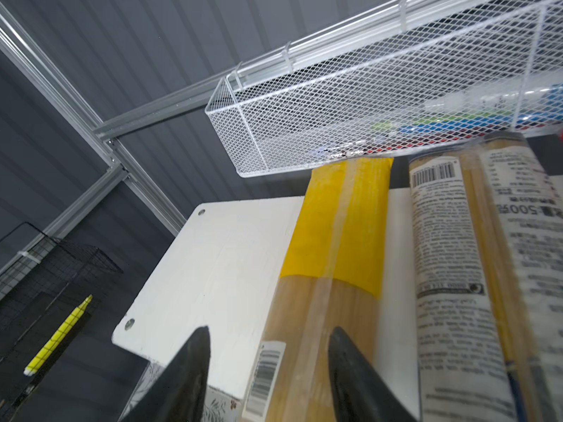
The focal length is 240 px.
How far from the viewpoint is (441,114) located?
24.3cm

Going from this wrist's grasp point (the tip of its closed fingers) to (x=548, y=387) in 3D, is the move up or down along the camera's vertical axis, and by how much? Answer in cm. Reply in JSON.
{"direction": "down", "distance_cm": 2.1}

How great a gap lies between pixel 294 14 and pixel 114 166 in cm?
56.0

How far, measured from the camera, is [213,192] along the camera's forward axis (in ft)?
2.10

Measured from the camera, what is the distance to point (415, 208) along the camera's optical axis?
20.2cm

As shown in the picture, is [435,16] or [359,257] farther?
[435,16]

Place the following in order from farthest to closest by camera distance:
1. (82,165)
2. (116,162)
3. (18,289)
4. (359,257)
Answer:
(116,162)
(82,165)
(18,289)
(359,257)

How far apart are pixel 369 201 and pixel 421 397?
13.1cm

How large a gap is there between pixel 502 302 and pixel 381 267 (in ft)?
0.22

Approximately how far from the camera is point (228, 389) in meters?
0.18

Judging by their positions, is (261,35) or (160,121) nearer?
(261,35)

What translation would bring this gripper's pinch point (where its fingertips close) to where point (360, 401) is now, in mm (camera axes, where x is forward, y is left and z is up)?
(-30, -27, 1)

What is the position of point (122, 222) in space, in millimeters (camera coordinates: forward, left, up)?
(631, 440, -28)

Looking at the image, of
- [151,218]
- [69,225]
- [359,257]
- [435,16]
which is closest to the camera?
[359,257]

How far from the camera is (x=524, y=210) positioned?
0.16 meters

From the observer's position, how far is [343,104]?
0.25 m

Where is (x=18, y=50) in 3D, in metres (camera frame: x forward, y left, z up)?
(0.439, 0.529, 0.302)

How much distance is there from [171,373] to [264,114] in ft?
0.87

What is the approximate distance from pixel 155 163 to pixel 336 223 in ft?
1.92

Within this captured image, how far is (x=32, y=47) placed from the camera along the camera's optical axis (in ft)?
1.48

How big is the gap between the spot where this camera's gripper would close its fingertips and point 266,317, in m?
0.12

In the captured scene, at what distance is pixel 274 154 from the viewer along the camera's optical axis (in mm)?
326

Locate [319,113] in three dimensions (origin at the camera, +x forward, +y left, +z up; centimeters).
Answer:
(26.7, -4.2, 10.4)

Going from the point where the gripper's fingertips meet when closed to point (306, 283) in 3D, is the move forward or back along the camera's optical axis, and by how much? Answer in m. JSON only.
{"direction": "forward", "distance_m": 0.078}

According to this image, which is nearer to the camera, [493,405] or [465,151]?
[493,405]

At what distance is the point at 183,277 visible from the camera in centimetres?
27.4

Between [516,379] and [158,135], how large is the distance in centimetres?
63.5
